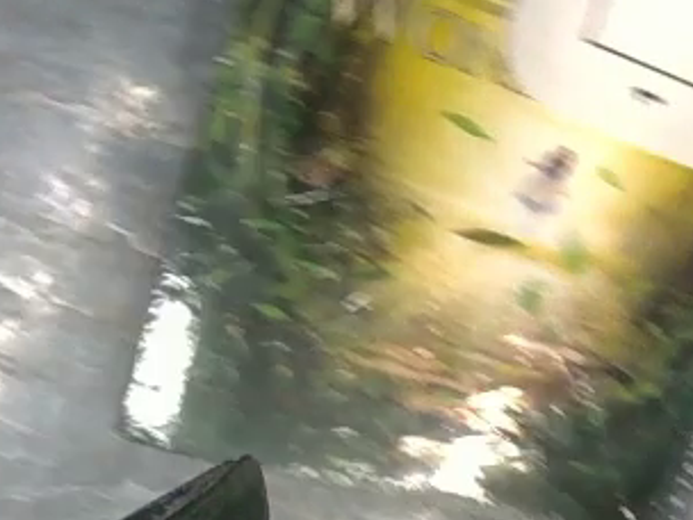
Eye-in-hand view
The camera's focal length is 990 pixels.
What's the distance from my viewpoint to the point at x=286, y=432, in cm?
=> 24.3 cm
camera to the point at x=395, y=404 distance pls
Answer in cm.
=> 24.4 cm
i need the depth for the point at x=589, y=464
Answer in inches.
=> 9.9 in
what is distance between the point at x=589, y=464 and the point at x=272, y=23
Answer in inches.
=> 5.2 in
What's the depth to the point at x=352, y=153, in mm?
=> 233 mm
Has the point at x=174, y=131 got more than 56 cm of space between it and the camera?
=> no
